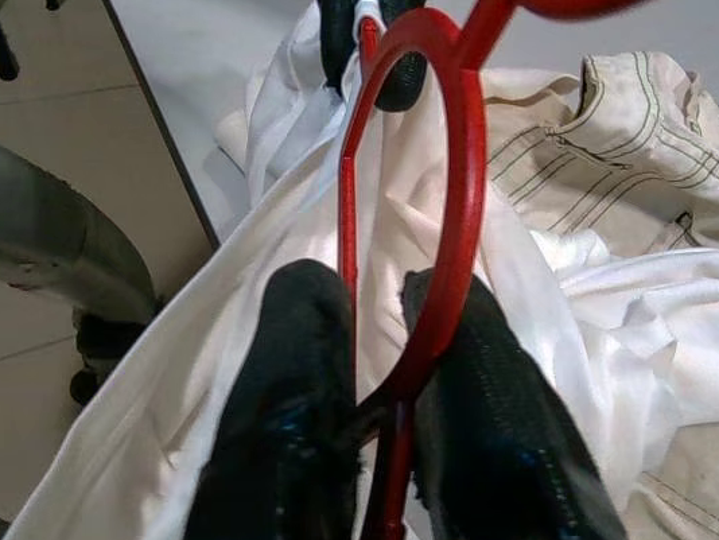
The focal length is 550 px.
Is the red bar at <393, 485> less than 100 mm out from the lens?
yes
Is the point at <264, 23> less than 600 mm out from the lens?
yes
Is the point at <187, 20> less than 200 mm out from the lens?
no
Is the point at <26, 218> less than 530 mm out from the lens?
yes
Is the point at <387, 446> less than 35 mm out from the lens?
no
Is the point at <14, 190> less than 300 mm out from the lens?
no
